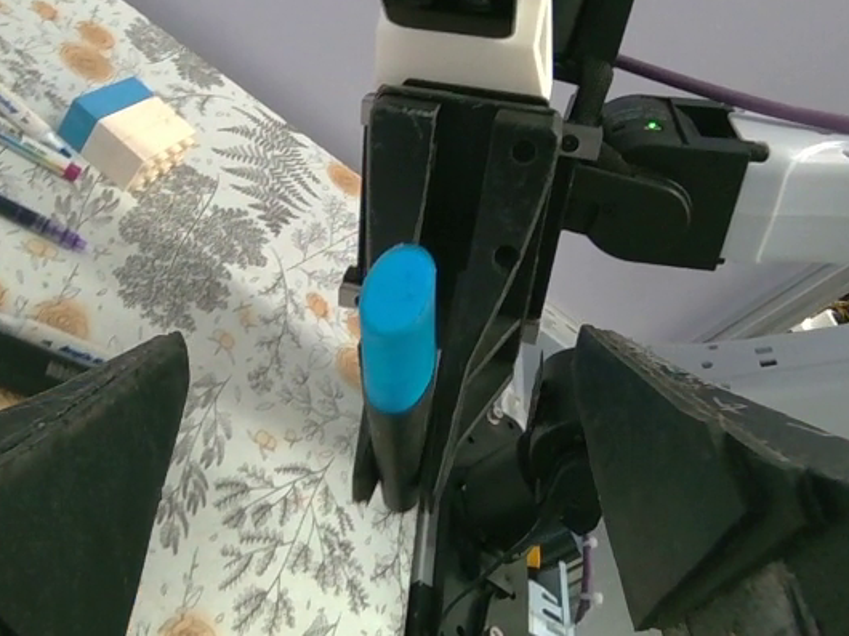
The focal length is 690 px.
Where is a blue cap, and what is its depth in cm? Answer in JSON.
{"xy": [398, 303], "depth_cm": 15.0}
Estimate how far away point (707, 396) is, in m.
0.10
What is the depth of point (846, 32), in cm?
56.0
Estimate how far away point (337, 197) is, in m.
0.61
